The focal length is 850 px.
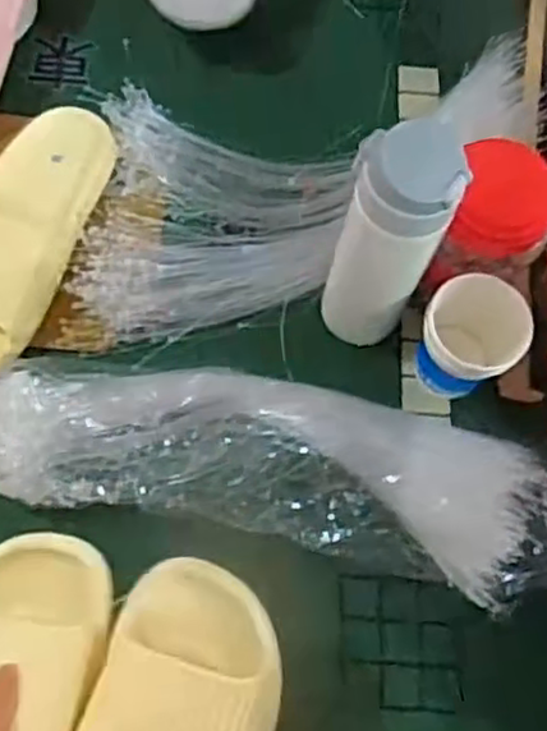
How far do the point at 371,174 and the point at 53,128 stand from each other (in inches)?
13.12

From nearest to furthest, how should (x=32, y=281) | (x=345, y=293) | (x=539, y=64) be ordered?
(x=345, y=293) < (x=32, y=281) < (x=539, y=64)

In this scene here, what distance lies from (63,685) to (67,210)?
0.382 meters

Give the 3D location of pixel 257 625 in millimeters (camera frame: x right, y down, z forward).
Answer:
(-9, 150, 500)

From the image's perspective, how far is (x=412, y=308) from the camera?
68.5cm

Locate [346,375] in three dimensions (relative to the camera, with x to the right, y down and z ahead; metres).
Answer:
(0.060, 0.008, 0.696)

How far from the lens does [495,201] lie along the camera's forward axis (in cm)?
60.2

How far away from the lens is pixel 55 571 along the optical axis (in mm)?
498

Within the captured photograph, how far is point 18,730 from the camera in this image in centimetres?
46.0

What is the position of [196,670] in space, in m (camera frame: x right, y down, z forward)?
(-0.044, 0.173, 0.494)

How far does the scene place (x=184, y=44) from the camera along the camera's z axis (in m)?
0.748

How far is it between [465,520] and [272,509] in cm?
14.0

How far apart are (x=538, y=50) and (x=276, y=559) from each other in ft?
1.760

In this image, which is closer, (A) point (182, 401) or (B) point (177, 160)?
(A) point (182, 401)

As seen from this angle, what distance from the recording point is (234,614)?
503 millimetres

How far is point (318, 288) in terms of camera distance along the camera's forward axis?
685 millimetres

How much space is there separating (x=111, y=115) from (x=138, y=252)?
0.137 meters

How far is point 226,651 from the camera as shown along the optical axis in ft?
1.631

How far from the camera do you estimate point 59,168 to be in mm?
707

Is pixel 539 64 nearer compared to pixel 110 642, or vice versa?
pixel 110 642

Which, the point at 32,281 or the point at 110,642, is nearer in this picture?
the point at 110,642

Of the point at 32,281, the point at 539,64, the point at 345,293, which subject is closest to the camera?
the point at 345,293

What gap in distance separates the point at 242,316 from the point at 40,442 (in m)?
0.186
